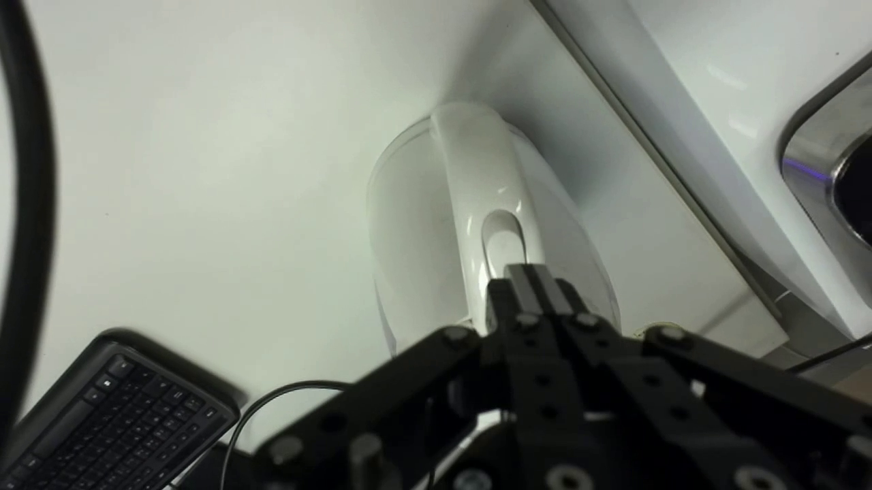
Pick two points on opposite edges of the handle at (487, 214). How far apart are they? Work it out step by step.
True size ≈ 3.3 cm
Endpoints: (454, 221), (532, 205)
Size in the image = √((532 − 454)² + (221 − 205)²) = 80 px
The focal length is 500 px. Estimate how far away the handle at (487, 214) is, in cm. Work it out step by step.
Depth = focal length × true size / size in the image = 500 × 3.3 / 80 = 20.6 cm
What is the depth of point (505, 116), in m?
0.407
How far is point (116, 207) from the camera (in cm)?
41.8
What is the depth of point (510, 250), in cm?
20.0
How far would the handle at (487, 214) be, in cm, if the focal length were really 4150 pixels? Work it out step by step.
Depth = focal length × true size / size in the image = 4150 × 3.3 / 80 = 171.2 cm
